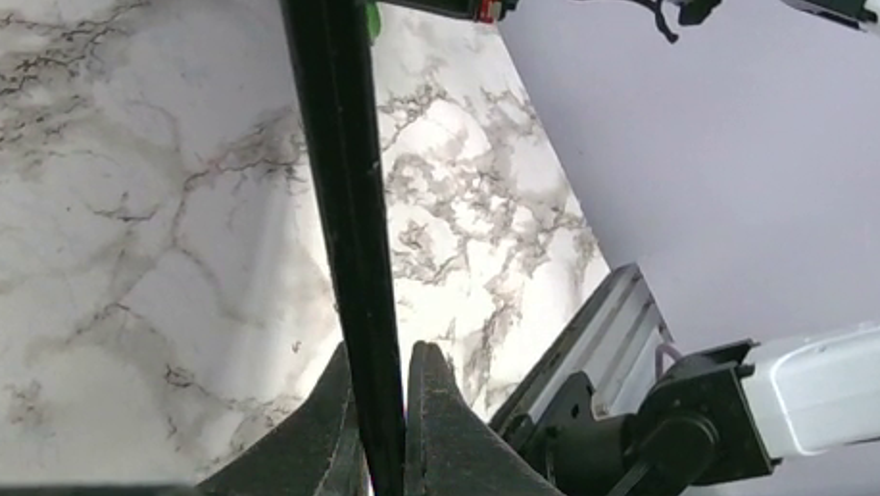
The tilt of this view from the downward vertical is 58 degrees.
